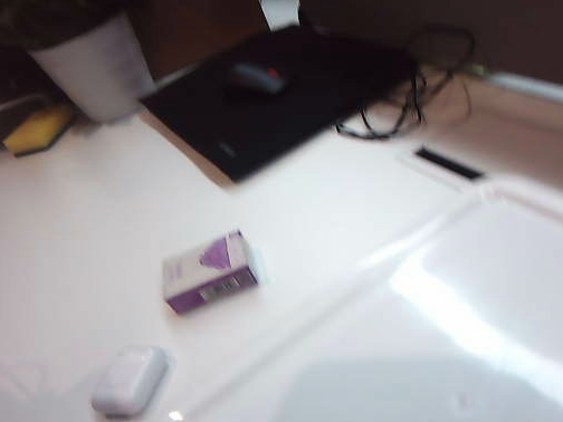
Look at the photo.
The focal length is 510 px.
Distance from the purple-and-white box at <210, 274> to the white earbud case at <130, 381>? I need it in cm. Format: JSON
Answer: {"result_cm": 10.4}
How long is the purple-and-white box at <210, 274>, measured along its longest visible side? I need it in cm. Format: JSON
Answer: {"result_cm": 7.9}
